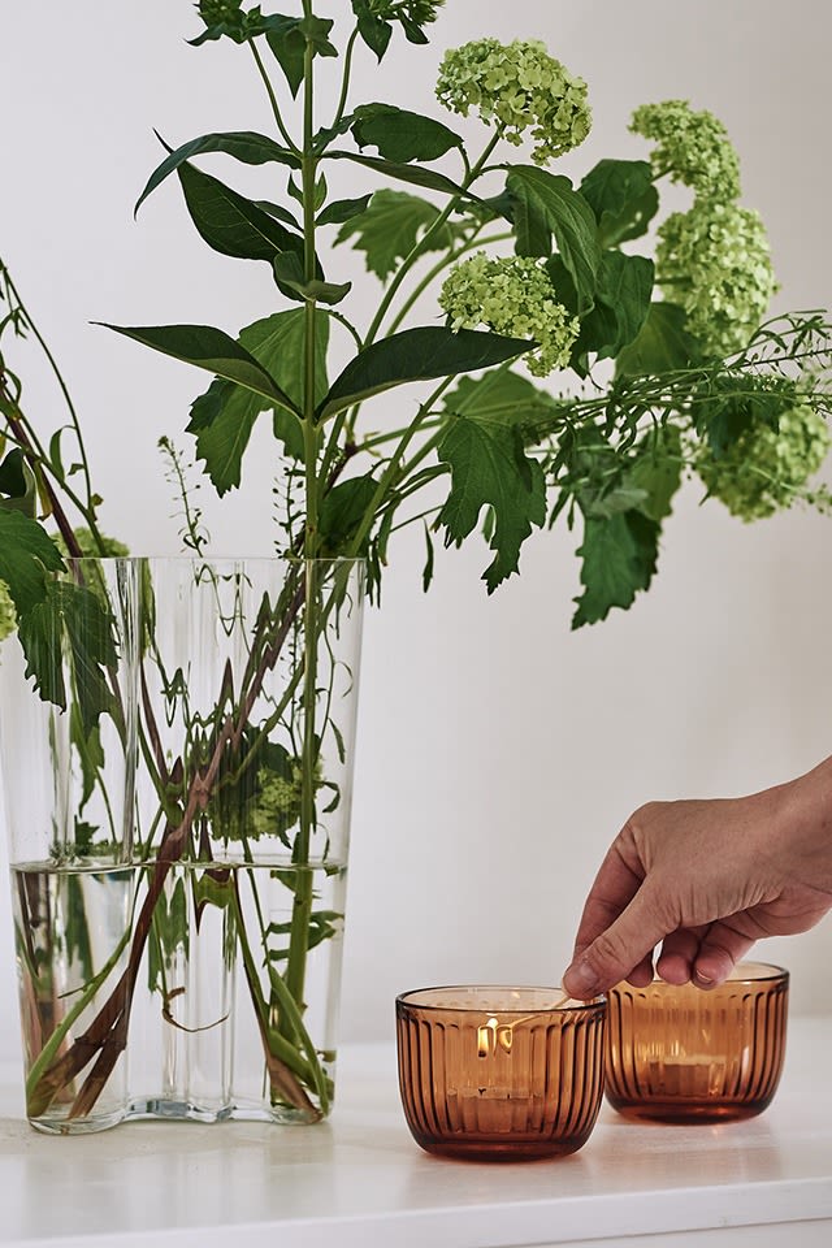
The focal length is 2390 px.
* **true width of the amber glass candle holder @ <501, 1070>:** 8.8 cm
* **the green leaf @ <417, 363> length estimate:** 9.0 cm
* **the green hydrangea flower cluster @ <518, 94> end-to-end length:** 7.2 cm
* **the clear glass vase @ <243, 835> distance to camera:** 108.7 cm
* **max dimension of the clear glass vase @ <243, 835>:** 25.3 cm
